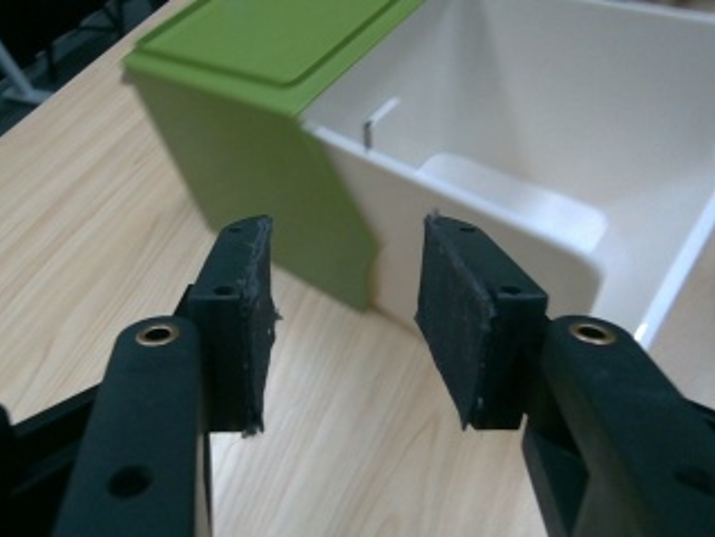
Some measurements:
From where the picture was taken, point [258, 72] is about 20.4cm away.
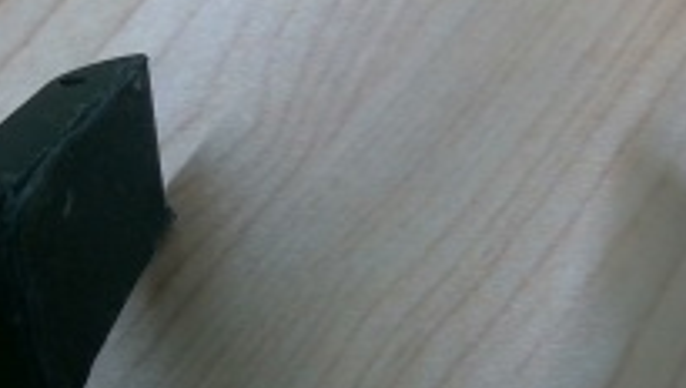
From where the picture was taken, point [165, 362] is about 9.9cm away.
